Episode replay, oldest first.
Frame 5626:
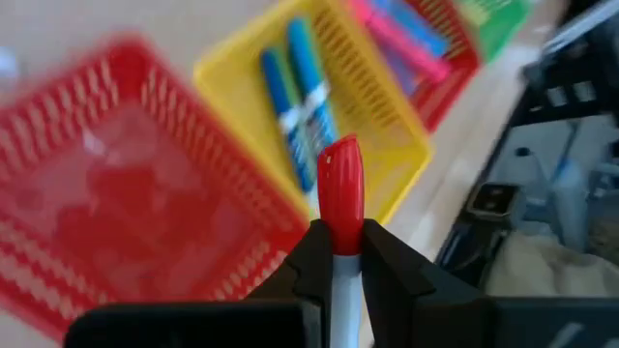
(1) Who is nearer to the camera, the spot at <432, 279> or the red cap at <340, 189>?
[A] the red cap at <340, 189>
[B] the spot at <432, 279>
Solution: [B] the spot at <432, 279>
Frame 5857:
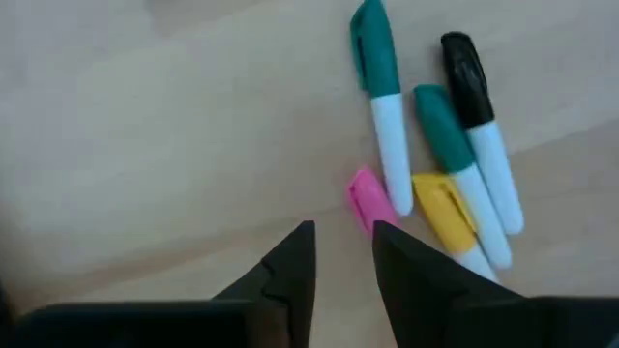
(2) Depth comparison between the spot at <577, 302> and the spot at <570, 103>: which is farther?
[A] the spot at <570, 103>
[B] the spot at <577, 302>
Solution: [A] the spot at <570, 103>
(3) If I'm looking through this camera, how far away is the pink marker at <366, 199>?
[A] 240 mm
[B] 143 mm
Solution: [B] 143 mm
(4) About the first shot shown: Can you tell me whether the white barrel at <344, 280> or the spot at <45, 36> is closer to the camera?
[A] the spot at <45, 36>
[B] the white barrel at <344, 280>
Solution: [B] the white barrel at <344, 280>
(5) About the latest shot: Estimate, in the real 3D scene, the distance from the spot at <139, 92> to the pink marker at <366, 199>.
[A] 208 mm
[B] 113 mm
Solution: [B] 113 mm
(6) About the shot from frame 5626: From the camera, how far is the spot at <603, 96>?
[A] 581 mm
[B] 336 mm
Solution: [A] 581 mm
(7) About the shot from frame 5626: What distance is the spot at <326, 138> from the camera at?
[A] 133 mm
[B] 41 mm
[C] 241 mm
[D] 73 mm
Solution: [C] 241 mm
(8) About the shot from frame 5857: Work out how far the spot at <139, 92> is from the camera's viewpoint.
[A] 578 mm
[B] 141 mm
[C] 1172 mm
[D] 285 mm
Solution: [B] 141 mm
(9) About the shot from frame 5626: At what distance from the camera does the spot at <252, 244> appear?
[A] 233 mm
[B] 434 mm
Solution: [A] 233 mm
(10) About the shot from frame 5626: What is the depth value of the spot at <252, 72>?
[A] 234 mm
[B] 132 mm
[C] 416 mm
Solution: [A] 234 mm
